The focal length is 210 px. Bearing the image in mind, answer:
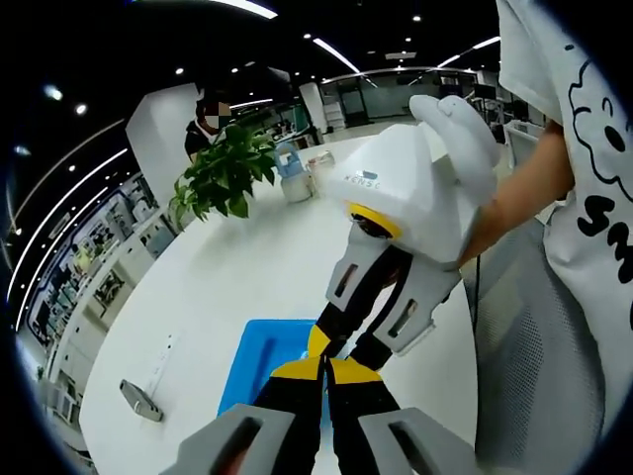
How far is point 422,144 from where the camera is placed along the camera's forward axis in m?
0.074

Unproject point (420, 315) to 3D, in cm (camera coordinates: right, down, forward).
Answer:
(5.6, 3.7, 11.3)

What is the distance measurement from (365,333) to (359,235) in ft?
0.229

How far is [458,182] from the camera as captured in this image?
75 millimetres

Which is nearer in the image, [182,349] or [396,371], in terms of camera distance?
[396,371]

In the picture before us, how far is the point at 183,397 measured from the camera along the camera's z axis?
0.248 metres

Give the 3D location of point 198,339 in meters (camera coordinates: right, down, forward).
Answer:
(-0.270, 0.178, 0.349)

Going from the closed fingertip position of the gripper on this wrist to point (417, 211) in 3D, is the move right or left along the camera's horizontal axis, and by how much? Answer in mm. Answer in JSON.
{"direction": "right", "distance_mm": 30}

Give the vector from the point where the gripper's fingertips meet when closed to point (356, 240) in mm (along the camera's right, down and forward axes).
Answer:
(18, -68, 34)

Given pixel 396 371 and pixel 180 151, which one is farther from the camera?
pixel 180 151

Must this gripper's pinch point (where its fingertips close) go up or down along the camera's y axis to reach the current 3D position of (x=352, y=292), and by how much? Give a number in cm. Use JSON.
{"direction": "up", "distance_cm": 3.2}

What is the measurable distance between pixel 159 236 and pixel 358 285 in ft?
12.267

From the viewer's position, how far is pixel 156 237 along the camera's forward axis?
8.446 feet

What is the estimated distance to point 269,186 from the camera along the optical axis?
3.096 ft

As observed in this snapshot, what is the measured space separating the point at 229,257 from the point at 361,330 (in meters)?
0.430

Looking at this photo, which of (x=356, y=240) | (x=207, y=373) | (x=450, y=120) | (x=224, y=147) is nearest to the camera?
(x=450, y=120)

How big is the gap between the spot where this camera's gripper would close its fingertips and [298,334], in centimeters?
19.2

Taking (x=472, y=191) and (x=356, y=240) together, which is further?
(x=356, y=240)

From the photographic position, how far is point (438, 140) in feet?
0.232

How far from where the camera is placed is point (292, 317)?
0.345m

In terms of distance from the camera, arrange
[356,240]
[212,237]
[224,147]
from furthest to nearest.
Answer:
1. [212,237]
2. [224,147]
3. [356,240]

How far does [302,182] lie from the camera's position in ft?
2.110

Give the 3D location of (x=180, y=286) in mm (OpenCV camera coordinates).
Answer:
(-448, 97, 517)

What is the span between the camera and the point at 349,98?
4265 millimetres

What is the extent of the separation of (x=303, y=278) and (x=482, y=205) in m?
0.362

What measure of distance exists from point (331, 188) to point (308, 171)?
596 millimetres

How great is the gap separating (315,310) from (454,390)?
9.94 inches
